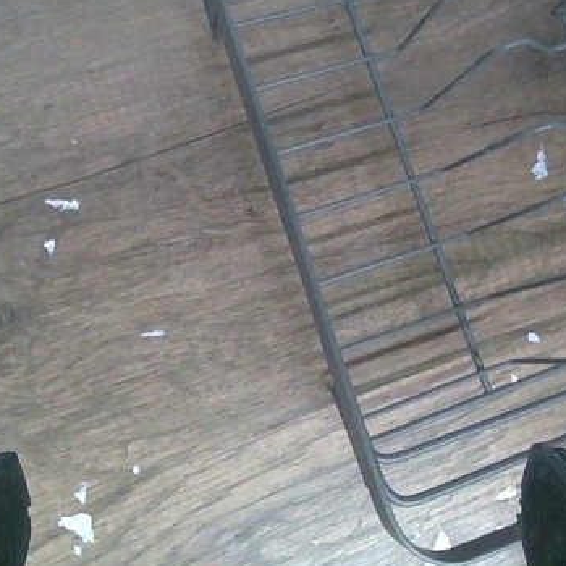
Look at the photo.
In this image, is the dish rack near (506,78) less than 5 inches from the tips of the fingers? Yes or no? no
